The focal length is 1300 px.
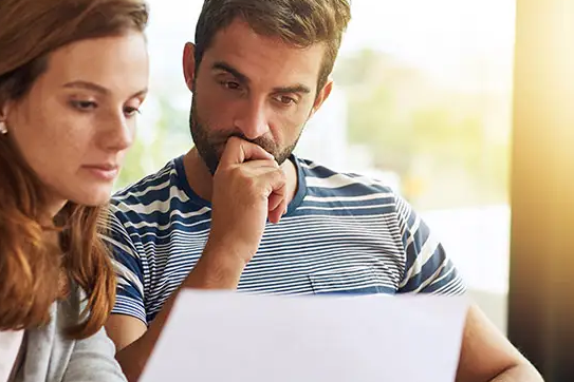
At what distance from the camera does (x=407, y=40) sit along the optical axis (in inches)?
113

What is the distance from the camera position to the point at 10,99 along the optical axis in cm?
137

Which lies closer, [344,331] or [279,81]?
[344,331]

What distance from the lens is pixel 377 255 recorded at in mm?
2031

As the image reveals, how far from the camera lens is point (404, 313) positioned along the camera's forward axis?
1088mm

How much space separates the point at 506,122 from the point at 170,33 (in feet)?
4.16

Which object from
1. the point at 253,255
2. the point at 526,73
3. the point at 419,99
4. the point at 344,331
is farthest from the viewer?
the point at 419,99

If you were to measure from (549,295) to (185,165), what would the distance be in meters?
0.81

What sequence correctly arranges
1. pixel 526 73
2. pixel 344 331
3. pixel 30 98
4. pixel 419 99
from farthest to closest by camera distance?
pixel 419 99, pixel 526 73, pixel 30 98, pixel 344 331

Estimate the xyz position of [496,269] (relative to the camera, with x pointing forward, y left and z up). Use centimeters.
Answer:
(265, -43, -16)

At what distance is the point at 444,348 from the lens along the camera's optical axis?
111 centimetres

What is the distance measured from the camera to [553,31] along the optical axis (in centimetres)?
237

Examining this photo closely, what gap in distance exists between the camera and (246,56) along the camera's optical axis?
1875 millimetres

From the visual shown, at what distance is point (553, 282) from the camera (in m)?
2.41

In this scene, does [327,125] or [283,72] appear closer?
[283,72]

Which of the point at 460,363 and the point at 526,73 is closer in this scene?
the point at 460,363

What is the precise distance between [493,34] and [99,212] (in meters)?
1.32

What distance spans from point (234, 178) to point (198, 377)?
772 millimetres

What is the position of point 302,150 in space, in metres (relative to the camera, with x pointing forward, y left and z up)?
(3.19, -0.04, 0.10)

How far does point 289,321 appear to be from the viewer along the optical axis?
1.09 meters

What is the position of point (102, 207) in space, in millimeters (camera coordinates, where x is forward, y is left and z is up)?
(1544, 220, -20)

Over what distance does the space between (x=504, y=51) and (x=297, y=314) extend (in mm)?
1642

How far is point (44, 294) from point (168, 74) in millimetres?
2328
